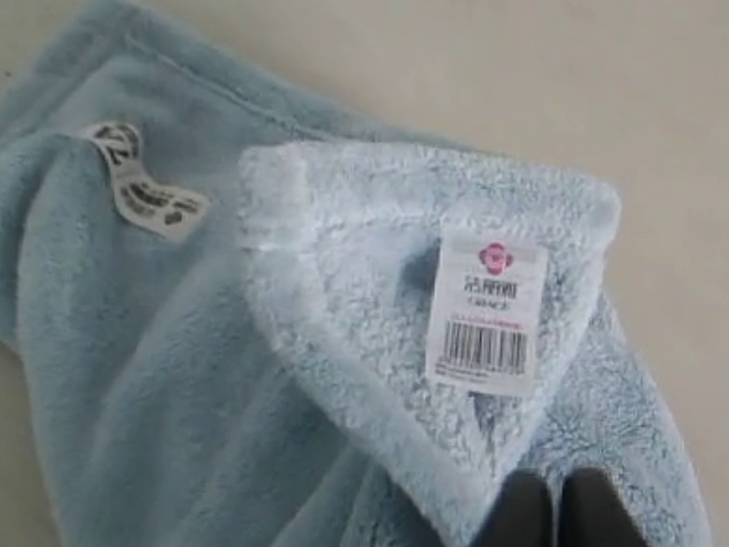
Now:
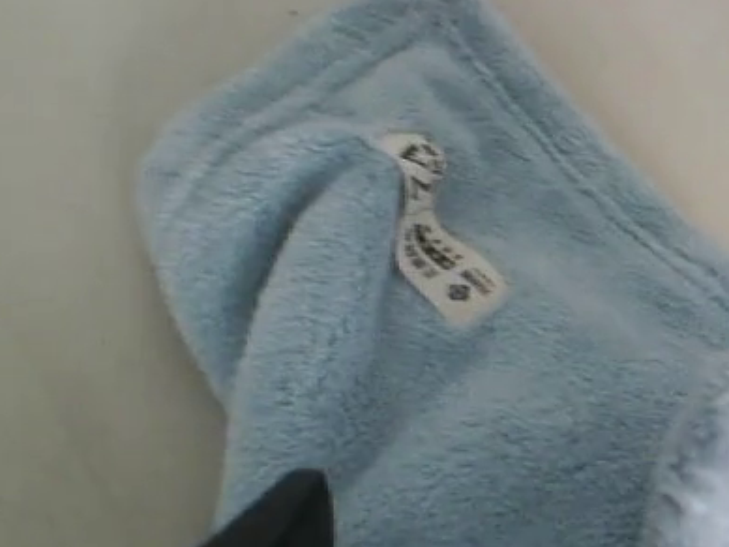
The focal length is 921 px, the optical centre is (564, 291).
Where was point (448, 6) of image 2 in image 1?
[126, 24]
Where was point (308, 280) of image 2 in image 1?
[45, 242]
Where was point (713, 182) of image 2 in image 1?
[382, 88]
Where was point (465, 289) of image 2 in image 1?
[178, 214]
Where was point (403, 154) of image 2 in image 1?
[98, 135]
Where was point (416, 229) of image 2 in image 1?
[133, 187]
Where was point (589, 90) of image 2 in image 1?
[261, 51]
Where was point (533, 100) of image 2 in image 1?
[209, 69]
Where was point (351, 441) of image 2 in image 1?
[116, 343]
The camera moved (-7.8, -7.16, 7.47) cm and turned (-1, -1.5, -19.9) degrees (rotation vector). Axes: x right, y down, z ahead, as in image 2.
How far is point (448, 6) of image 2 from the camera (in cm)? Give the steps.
In image 1: (126, 24)
Lens distortion: small
Without the rotation = (126, 24) rotated by (1, 1.5, 19.9) degrees = (271, -119)
Disparity in x = 271 − 448 = -177 px
Pixels from centre = 271 − 564 = -293 px
Depth = (focal length × move right − pixels from centre × move ahead) ÷ disparity = (921 × (-7.8) − (-293) × 7.47) ÷ (-177) = (-7183.8 − (-2188.71)) ÷ (-177) = -4995.09 ÷ (-177) = 28.2 cm
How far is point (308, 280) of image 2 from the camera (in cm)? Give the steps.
In image 1: (45, 242)
Lens distortion: small
Without the rotation = (45, 242) rotated by (1, 1.5, 19.9) degrees = (124, 59)
Disparity in y = 59 − 280 = -221 px
Pixels from centre = 59 − 291 = -232 px
Depth = (focal length × move down − pixels from centre × move ahead) ÷ disparity = (921 × (-7.16) − (-232) × 7.47) ÷ (-221) = (-6594.36 − (-1733.04)) ÷ (-221) = -4861.32 ÷ (-221) = 22.0 cm
